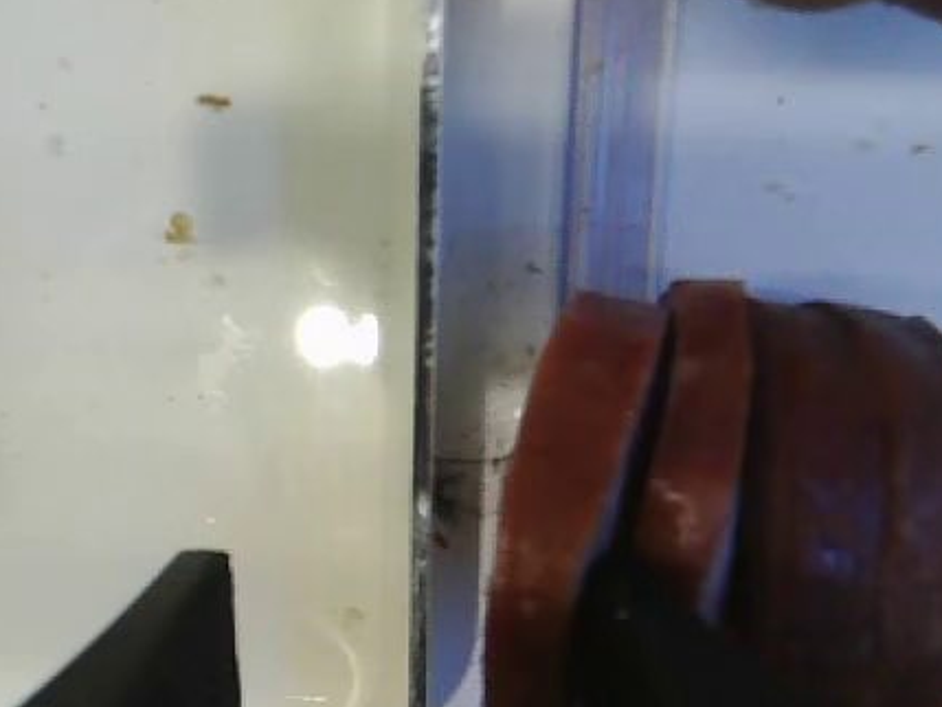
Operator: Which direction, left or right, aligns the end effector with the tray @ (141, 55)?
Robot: left
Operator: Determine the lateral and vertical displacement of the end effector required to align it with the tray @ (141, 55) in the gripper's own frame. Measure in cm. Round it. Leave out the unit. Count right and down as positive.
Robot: [-4, -5]
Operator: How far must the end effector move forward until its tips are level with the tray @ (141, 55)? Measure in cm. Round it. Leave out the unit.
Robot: 7
